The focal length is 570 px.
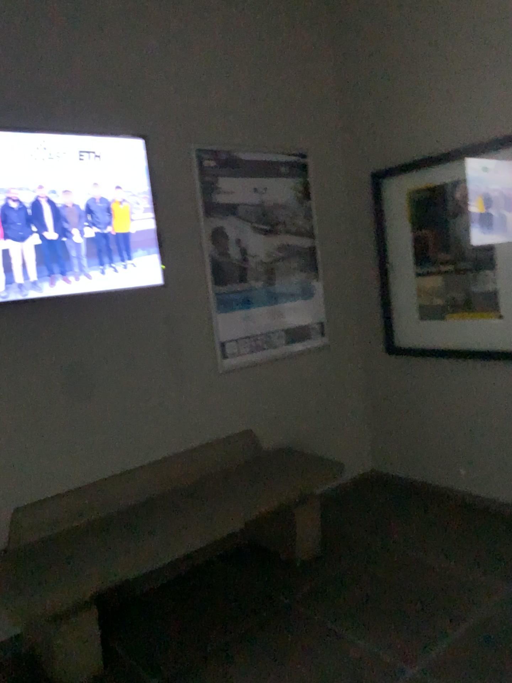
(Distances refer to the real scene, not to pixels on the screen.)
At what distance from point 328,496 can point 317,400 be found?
0.61 metres

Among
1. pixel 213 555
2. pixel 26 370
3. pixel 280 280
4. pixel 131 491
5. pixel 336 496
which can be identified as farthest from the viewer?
pixel 336 496

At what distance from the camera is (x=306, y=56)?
11.5ft

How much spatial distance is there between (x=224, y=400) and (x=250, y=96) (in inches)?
67.9

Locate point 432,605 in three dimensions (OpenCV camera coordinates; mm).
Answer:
(748, 1146, 2404)

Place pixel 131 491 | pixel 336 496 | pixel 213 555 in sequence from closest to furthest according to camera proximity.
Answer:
pixel 131 491 → pixel 213 555 → pixel 336 496

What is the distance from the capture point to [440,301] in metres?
3.29

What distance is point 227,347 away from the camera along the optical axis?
10.3ft

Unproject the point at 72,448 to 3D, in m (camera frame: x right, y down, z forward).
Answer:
(-0.84, 0.52, 2.60)

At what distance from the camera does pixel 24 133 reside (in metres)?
2.42

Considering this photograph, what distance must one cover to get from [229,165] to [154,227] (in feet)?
2.06

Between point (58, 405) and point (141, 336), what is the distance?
516mm

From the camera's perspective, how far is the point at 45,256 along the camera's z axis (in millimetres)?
2463

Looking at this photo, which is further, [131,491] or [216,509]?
[131,491]

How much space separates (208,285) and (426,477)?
183cm

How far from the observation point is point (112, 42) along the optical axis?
2.72 meters

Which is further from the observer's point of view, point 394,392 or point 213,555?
point 394,392

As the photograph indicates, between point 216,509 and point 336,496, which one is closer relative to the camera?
point 216,509

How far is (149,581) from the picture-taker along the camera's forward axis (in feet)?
9.24

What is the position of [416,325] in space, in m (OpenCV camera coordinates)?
(0.97, -0.05, 3.44)

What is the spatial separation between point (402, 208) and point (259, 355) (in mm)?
1223

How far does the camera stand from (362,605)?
2465 millimetres

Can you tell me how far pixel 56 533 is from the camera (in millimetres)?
2461
